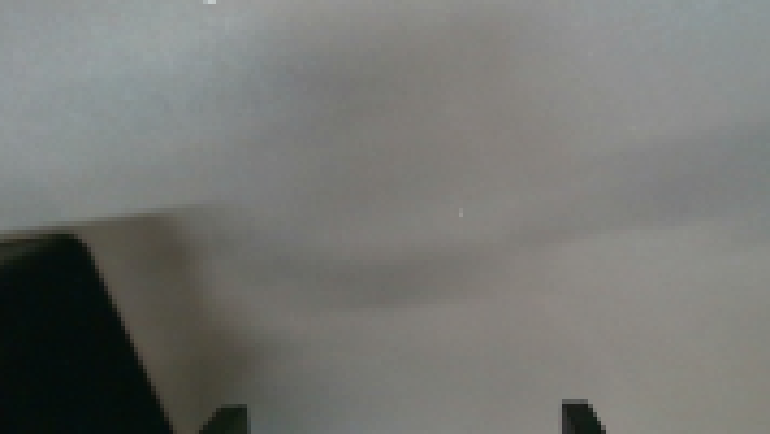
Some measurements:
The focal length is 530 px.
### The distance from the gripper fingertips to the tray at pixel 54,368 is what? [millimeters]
Estimated at 210 mm.

